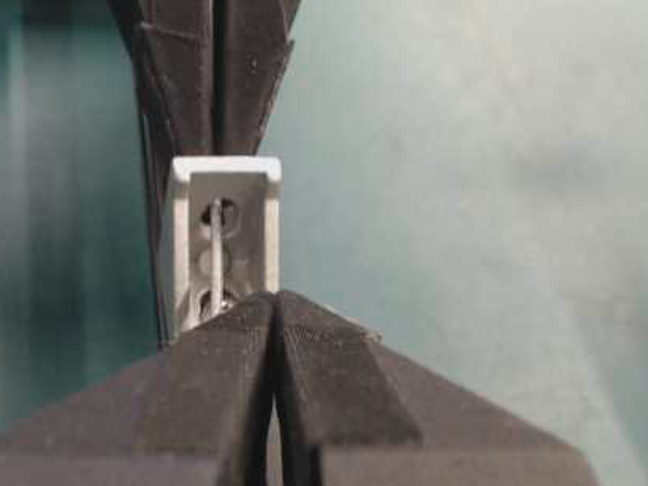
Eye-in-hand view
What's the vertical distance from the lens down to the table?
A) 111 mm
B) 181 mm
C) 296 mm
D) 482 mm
B
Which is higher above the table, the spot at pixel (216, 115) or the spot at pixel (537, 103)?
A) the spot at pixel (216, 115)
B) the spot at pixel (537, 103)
A
